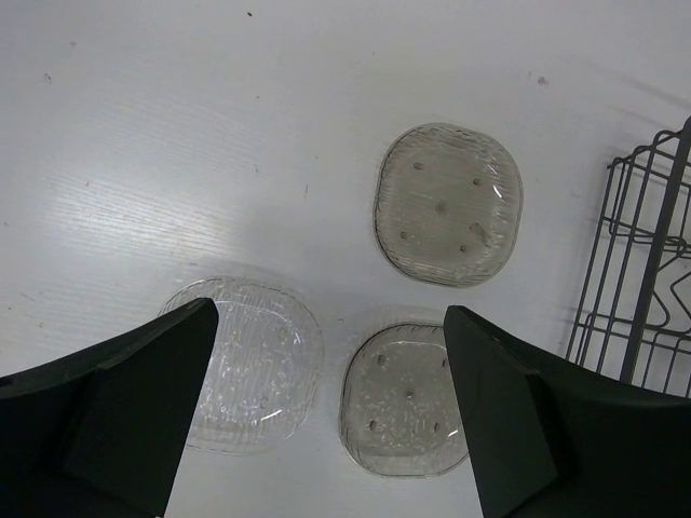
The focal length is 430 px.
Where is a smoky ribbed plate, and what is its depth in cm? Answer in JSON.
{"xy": [449, 193], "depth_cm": 40.0}
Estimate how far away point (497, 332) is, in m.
0.112
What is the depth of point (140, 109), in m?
0.337
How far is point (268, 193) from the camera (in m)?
0.363
